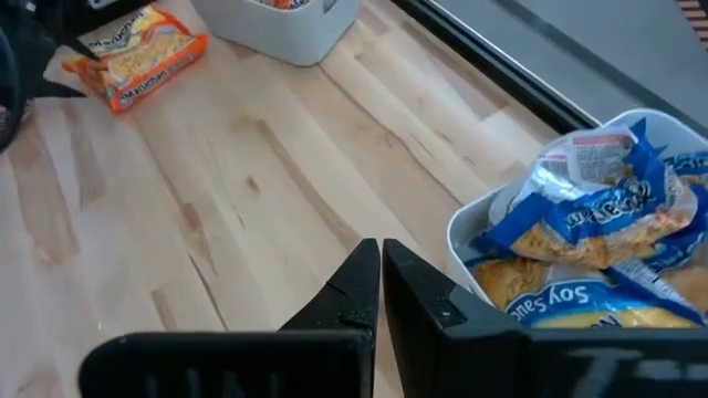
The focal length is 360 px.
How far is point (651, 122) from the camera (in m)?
0.254
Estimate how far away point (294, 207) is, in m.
0.345
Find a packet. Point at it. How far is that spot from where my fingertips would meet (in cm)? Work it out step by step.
Where the fingertips would meet: pixel (386, 258), depth ≈ 10.9 cm
Packet: pixel (153, 48), depth ≈ 42.7 cm
Ahead = object depth - fingertip depth = 42.7 - 10.9 = 31.8 cm
Right of the fingertips ≈ -24.7 cm
Down from the fingertips ≈ -19.7 cm
Distance = √(ahead² + right² + down²) = √(31.8² + (-24.7)² + (-19.7)²) = 44.8 cm
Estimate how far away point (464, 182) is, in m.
0.340
